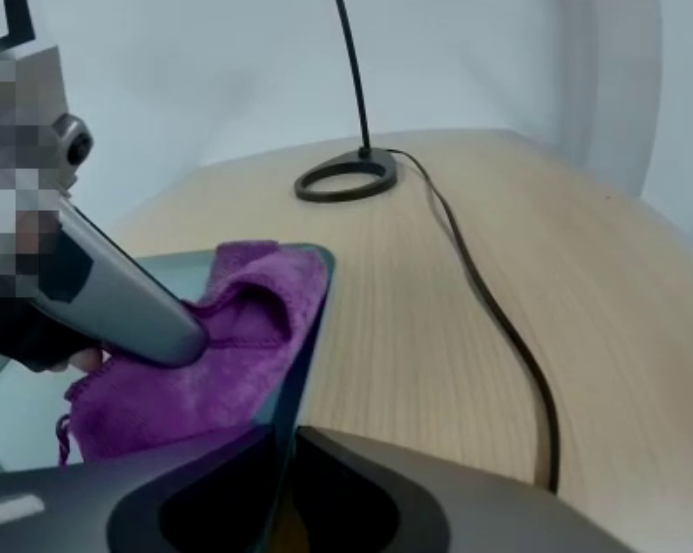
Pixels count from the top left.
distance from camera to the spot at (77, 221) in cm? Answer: 5.4
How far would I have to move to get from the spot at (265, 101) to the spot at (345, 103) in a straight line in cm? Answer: 23.4
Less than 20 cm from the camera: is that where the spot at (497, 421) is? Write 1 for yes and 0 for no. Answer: 1
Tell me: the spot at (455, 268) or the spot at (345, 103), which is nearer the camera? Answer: spot at (455, 268)
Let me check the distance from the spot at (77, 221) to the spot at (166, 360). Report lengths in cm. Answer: 6.0
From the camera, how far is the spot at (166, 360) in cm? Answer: 8.2
